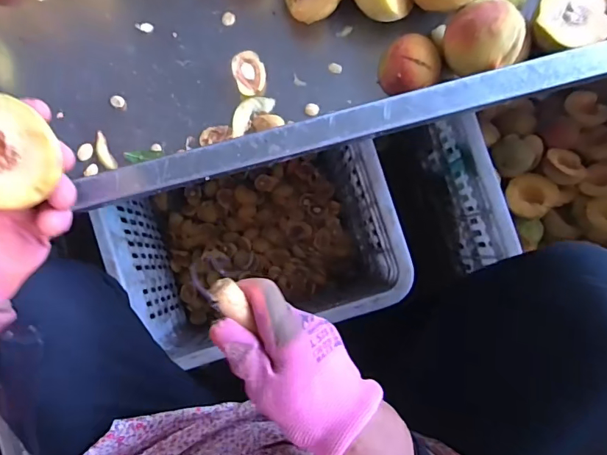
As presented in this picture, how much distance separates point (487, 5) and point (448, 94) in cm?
8.1

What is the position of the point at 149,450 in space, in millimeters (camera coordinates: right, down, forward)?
(-154, 222, 414)

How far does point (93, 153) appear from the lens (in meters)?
0.42

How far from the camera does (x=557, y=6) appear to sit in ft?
1.41

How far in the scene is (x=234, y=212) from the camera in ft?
2.61

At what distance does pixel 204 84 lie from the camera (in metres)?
0.43

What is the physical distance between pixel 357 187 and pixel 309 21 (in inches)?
9.82

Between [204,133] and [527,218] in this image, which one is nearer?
[204,133]

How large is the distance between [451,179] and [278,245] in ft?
0.94

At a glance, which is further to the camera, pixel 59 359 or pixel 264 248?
pixel 264 248

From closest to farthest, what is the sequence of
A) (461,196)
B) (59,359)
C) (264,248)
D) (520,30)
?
1. (59,359)
2. (520,30)
3. (461,196)
4. (264,248)

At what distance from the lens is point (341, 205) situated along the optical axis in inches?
30.19

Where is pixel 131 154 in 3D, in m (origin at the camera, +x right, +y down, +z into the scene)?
(-0.171, -0.071, 0.425)

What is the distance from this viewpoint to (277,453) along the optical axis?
0.38 metres

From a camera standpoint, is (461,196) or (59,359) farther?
(461,196)

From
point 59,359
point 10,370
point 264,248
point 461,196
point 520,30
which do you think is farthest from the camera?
point 264,248

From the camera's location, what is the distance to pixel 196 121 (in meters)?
0.43

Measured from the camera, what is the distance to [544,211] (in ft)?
2.30

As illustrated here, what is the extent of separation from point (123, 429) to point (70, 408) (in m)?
0.06

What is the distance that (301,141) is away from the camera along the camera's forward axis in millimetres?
385

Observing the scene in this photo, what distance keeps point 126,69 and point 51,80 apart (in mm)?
77

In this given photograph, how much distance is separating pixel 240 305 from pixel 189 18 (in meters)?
0.30

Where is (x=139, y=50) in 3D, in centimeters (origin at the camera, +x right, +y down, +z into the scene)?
(-16.5, -17.6, 43.7)
